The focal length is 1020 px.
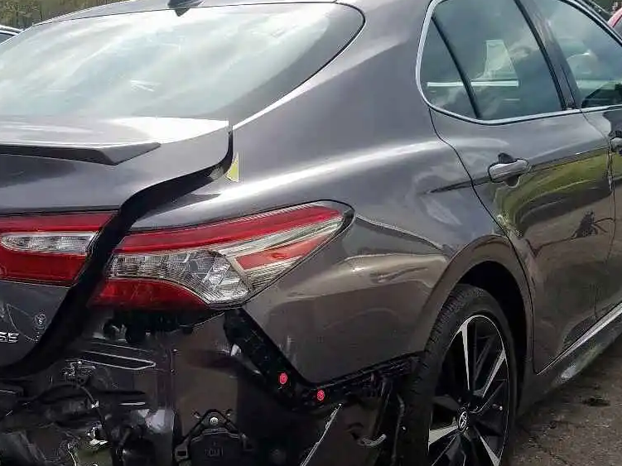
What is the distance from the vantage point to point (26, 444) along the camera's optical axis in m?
2.18

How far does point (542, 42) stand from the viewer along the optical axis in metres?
3.86

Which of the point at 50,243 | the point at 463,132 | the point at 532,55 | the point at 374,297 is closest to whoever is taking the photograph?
the point at 50,243

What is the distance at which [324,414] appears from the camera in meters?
2.27

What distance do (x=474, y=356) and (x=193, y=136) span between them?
1.18m

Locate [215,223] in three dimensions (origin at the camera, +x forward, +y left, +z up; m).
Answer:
(2.07, 0.19, 0.02)

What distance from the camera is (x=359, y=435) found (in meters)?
2.34

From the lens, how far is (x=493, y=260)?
2.99 meters

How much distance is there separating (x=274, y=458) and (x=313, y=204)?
572 mm

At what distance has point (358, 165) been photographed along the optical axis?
254 centimetres

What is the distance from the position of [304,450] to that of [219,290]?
44 cm

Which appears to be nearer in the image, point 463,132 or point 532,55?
point 463,132

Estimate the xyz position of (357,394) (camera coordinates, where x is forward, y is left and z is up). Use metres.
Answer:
(2.36, -0.11, -0.37)

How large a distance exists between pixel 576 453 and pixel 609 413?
0.45 meters

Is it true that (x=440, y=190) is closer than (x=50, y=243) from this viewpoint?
No

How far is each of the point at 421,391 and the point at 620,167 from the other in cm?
182

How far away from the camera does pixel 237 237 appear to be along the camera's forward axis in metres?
2.09

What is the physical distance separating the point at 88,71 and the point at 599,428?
2363 millimetres

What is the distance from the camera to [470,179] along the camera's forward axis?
295 centimetres

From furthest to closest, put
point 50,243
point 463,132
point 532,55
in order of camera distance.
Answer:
1. point 532,55
2. point 463,132
3. point 50,243

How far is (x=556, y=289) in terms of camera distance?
350 cm

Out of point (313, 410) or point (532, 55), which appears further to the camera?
point (532, 55)

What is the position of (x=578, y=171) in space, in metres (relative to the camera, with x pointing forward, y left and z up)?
(3.64, -0.91, 0.20)
